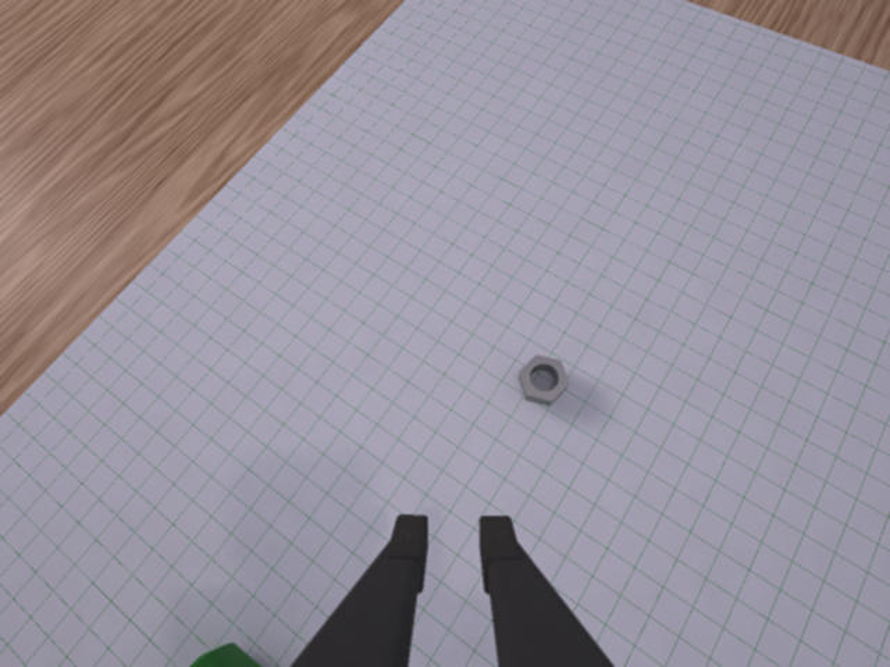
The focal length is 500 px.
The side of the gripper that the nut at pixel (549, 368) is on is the right.
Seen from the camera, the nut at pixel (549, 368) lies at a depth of 225 millimetres.
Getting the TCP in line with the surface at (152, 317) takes 156 millimetres left and 50 millimetres up.
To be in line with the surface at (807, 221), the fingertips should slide 177 millimetres right.
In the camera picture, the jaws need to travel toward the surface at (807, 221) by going up.
